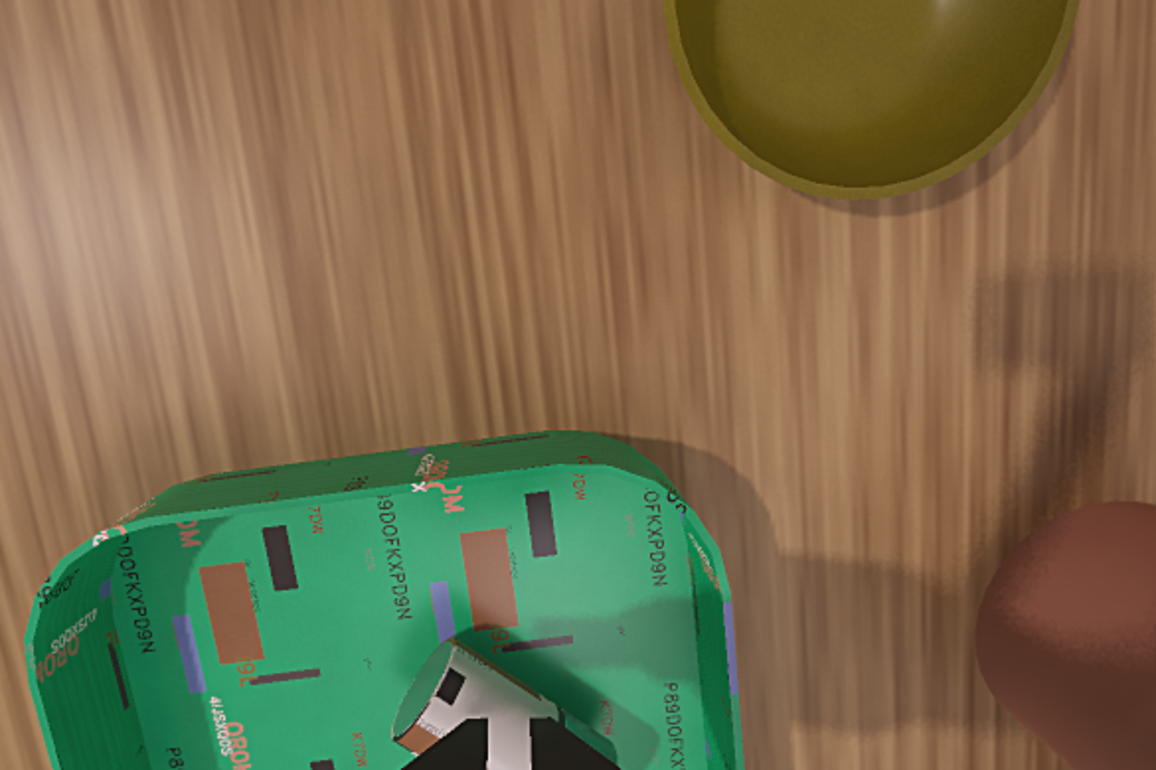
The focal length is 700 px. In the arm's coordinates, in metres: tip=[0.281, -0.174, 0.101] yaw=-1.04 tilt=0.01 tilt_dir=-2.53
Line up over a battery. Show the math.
Battery: at (491, 695)
Where the gripper would land: (508, 603)
Offset right in the image: about -0.005 m
Offset up in the image: about -0.017 m
Image right, in the arm's axes = (cos(yaw), sin(yaw)) = (cos(-1.04), sin(-1.04)) = (0.506, -0.862)
Image up, in the arm's axes = (-sin(yaw), cos(yaw)) = (0.862, 0.506)
Move = offset right * image right + offset up * image up = -0.005 * (0.506, -0.862) + (-0.017) * (0.862, 0.506) = (-0.017, -0.004) m
New position = tip + move = (0.281, -0.174) + (-0.017, -0.004) = (0.264, -0.178) m
Distance to move = sqrt((-0.017)^2 + (-0.004)^2) = 0.017 m
Lined up before moving (within 0.02 m)? 0.017 < 0.02, so yes
